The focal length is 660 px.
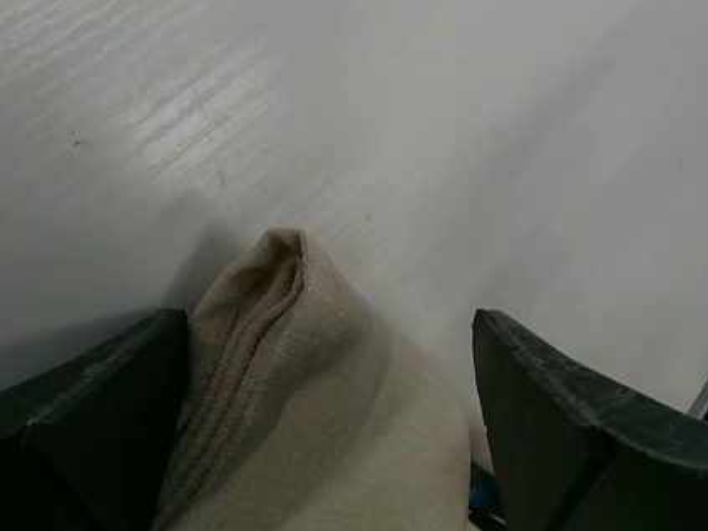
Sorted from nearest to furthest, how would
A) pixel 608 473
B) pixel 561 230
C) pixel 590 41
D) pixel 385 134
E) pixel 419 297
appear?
pixel 608 473, pixel 385 134, pixel 419 297, pixel 590 41, pixel 561 230

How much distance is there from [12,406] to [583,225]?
248 mm

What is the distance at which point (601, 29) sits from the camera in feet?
0.811

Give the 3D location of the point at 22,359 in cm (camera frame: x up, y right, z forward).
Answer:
(-1.8, -6.5, 12.8)

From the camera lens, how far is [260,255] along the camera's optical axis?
0.145 metres

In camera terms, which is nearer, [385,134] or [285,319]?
[285,319]

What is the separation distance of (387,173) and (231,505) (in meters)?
0.096

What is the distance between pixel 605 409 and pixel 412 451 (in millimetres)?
106

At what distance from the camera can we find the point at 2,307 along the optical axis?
0.122 metres

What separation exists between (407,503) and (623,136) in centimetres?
19.0

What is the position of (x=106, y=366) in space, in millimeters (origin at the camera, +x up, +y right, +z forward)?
(-16, -40, 105)

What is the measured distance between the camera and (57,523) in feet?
0.276

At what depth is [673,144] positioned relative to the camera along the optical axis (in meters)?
0.332

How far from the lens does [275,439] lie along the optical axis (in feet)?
0.495

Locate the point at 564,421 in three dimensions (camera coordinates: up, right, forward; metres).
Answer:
(-0.020, 0.027, 0.083)

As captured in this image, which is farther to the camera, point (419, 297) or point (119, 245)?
point (419, 297)

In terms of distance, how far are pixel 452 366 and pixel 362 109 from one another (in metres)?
0.111

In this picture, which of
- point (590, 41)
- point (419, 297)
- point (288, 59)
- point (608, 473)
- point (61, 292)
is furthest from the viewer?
point (590, 41)

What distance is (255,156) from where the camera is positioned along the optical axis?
0.499 ft

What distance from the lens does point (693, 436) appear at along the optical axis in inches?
2.97

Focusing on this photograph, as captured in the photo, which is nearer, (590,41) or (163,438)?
(163,438)

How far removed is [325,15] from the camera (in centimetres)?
15.4

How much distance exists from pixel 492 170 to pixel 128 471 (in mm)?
157
